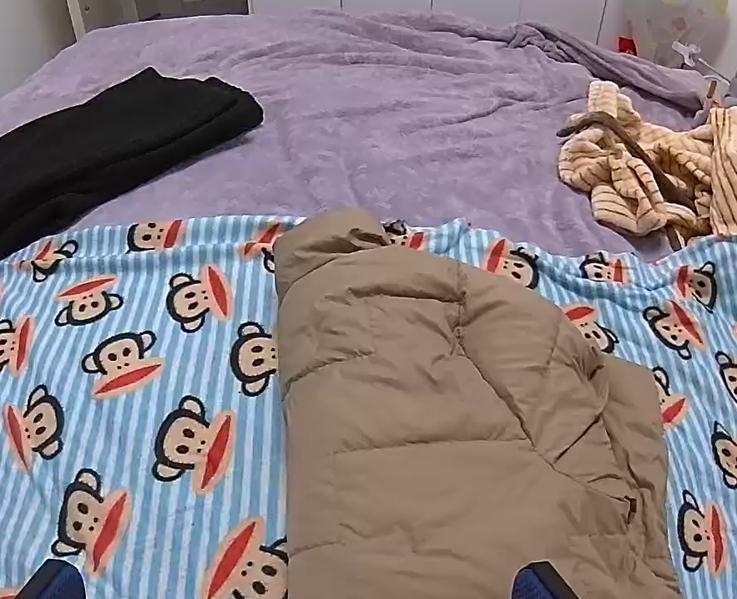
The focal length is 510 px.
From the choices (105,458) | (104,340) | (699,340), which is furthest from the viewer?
(699,340)

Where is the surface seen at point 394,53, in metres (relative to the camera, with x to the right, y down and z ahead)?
(0.075, -0.575, 1.098)

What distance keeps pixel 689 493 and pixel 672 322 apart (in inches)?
8.85

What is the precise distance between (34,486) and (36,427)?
0.06m

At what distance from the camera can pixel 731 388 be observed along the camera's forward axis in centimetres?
50.8

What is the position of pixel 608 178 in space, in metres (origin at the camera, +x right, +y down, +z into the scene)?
(0.375, -0.204, 0.731)

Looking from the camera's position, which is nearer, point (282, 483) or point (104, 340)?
point (282, 483)

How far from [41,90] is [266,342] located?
0.97 metres

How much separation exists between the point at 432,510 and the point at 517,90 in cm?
99.5

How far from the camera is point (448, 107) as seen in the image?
0.92m

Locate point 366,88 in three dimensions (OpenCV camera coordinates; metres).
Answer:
(0.008, -0.408, 0.935)

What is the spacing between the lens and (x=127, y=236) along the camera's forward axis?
57.3 cm

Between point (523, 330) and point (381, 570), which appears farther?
point (523, 330)

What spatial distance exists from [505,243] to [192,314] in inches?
15.17

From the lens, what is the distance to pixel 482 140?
2.822 feet

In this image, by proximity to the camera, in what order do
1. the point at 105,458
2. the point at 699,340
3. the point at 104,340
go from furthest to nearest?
1. the point at 699,340
2. the point at 104,340
3. the point at 105,458

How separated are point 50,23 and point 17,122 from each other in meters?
1.57

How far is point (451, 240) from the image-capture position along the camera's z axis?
0.63 m

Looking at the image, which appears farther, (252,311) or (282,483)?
(252,311)

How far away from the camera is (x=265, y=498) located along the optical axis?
0.38 m

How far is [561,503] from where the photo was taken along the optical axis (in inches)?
11.60

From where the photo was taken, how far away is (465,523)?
0.28m

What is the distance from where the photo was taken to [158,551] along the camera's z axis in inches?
13.25
